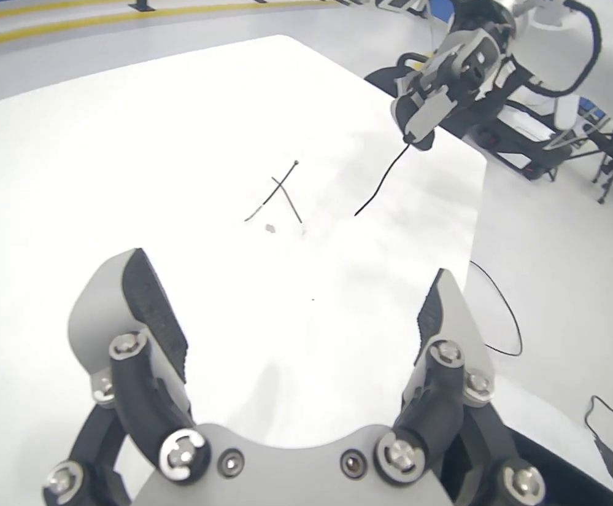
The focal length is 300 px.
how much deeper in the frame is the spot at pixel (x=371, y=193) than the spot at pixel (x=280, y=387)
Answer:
209 mm
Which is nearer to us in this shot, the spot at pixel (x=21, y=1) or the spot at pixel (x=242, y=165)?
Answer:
the spot at pixel (x=242, y=165)
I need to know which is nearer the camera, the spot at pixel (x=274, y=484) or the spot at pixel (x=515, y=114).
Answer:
the spot at pixel (x=274, y=484)
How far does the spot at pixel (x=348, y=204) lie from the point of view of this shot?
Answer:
407 mm
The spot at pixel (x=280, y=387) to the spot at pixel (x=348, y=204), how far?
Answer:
259 mm
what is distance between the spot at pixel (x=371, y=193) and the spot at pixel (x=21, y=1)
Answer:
2413 mm
